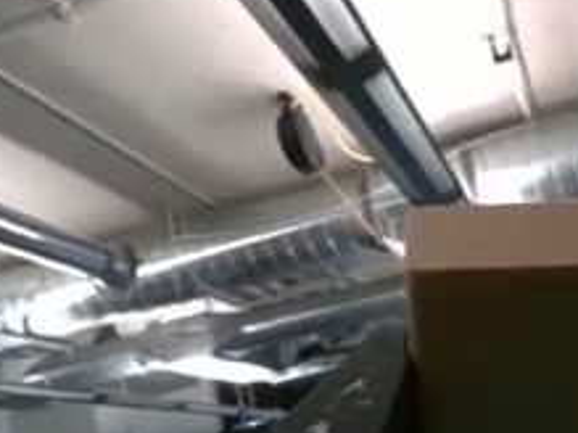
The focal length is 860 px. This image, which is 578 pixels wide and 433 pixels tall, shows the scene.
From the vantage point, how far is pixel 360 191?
4.050 m

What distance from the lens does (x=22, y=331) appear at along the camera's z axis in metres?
4.569

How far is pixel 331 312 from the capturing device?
5.089 metres

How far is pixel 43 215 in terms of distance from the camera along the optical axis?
411.8 cm

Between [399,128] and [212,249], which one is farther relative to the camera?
[212,249]

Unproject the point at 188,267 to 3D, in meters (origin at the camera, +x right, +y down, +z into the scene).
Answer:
(-0.464, 0.251, 4.300)

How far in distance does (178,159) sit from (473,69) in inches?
52.50

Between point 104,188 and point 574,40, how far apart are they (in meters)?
2.124

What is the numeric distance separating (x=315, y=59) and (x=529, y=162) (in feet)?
6.751

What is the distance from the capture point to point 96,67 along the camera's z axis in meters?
3.197

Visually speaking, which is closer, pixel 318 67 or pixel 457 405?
pixel 457 405

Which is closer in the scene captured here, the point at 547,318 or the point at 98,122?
the point at 547,318

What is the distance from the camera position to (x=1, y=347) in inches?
185.43

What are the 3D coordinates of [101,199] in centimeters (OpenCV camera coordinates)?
(-81.8, -7.5, 407.5)

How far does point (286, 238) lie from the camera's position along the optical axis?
4.170m

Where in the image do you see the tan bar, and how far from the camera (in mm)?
(545, 384), 96 mm

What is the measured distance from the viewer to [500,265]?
3.65 inches
